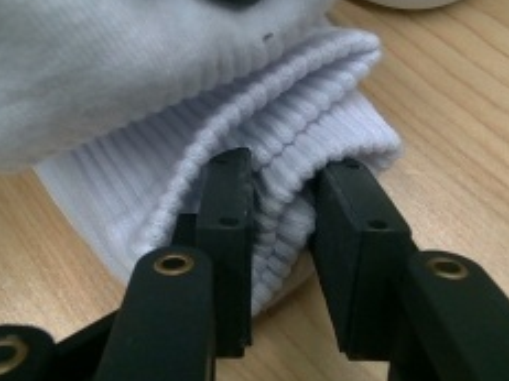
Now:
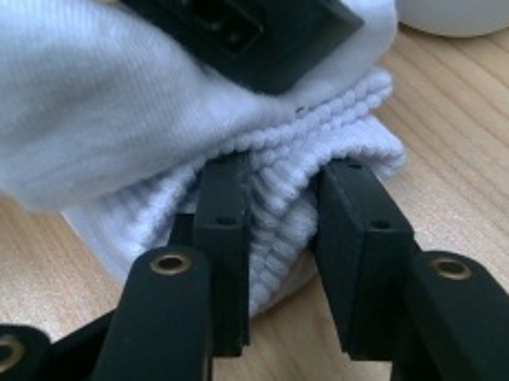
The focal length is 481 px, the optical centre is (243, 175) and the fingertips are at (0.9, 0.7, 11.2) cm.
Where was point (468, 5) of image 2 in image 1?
out of view
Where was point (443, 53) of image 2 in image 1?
[402, 26]
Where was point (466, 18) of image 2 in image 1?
out of view
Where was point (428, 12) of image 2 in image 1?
out of view
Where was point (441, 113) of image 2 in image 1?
[402, 80]
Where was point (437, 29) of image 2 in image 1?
[394, 3]
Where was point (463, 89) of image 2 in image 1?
[421, 57]
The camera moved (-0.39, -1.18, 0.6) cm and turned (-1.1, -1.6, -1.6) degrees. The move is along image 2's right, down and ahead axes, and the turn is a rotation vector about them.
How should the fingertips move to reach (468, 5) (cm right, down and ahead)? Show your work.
In image 1: out of view, so can't triangulate
Depth ≈ 12.3 cm
Right of the camera = (x - centre x) · depth / focal length = (468 - 243) · 12.3 / 481 = 5.8 cm
Down from the camera = (y - centre y) · depth / focal length = (5 - 175) · 12.3 / 481 = -4.3 cm
From the fingertips = (right, down, depth) - fingertips = (5.8, -4.3, 12.3) - (0.9, 0.7, 11.2) = (4.9, -5.0, 1.1) cm
Between the fingers? no
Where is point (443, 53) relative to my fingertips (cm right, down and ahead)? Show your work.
In image 1: (402, 26)
Lens distortion: small
Corrected for the turn = (402, 26) rotated by (1.1, 1.6, 1.6) degrees = (422, 19)
Parallax in y = 19 - 53 = -34 px
Pixels from centre = 19 - 175 = -156 px
Depth = (focal length · move down - pixels from centre · move ahead) / parallax = (481 · (-1.18) - (-156) · 0.6) / (-34) = (-567.58 - (-93.6)) / (-34) = -473.98 / (-34) = 13.9 cm
Right of the camera = (x - centre x) · depth / focal length = (443 - 243) · 13.9 / 481 = 5.8 cm
Down from the camera = (y - centre y) · depth / focal length = (53 - 175) · 13.9 / 481 = -3.5 cm
From the fingertips = (right, down, depth) - fingertips = (5.8, -3.5, 13.9) - (0.9, 0.7, 11.2) = (4.9, -4.2, 2.7) cm
Between the fingers? no
